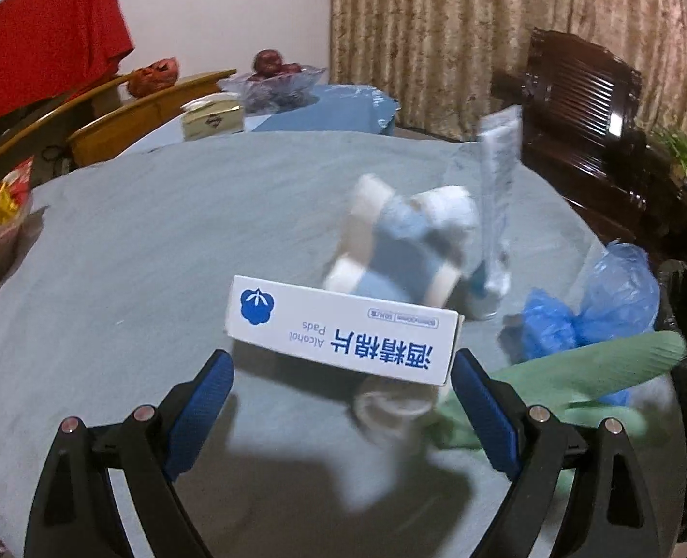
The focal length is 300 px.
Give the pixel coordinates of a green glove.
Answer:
(582, 369)

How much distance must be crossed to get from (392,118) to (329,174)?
0.697 m

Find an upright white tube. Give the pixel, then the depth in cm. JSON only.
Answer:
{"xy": [498, 200], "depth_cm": 13.4}

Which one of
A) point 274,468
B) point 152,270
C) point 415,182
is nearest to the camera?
point 274,468

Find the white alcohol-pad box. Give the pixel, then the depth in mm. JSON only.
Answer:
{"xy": [343, 328], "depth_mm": 123}

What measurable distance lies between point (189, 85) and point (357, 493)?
4.670 feet

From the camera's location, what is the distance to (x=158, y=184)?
345 millimetres

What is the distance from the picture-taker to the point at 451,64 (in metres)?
1.532

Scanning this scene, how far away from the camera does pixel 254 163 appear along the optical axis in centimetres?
36.3

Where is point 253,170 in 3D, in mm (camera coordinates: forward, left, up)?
(348, 114, 137)

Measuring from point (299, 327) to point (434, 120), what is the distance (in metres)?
2.222

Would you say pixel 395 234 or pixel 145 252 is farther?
pixel 145 252

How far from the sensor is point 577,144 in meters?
1.113

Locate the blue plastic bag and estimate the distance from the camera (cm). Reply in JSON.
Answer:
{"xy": [592, 302], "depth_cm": 12.9}

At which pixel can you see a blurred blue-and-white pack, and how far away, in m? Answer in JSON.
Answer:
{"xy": [403, 244], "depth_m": 0.164}

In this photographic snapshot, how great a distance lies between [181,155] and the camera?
0.402 meters

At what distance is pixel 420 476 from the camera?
12.1cm

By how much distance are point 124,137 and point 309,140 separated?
3.157 ft

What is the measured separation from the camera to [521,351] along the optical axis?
0.167m

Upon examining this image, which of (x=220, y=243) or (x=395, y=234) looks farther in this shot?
(x=220, y=243)

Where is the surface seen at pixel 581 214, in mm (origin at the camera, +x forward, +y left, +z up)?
(908, -976, 260)

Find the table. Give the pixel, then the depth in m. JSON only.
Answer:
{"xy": [123, 258], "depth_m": 0.239}

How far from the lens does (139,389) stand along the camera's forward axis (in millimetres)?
151
